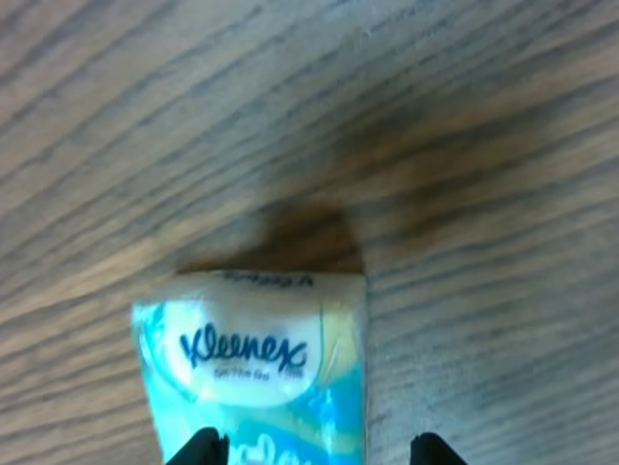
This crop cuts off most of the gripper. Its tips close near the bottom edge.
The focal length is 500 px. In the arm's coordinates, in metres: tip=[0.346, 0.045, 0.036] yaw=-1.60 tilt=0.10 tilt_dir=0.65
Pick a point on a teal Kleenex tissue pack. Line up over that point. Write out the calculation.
Teal Kleenex tissue pack: at (250, 336)
Where the gripper would land: (335, 419)
Gap right in the picture ≈ -0.017 m
Gap up in the picture ≈ 0.016 m
Picture right, in the arm's axes = (cos(yaw), sin(yaw)) = (cos(-1.60), sin(-1.60)) = (-0.029, -1.000)
Picture up, in the arm's axes = (-sin(yaw), cos(yaw)) = (1.000, -0.029)
Move = gap right × picture right + gap up × picture up = -0.017 × (-0.029, -1.000) + 0.016 × (1.000, -0.029) = (0.016, 0.017) m
Target = tip + move = (0.346, 0.045) + (0.016, 0.017) = (0.362, 0.062) m
Distance to move = √(0.016² + 0.017²) = 0.023 m
Lined up to begin with (within 0.02 m)? 0.023 ≥ 0.02, so no
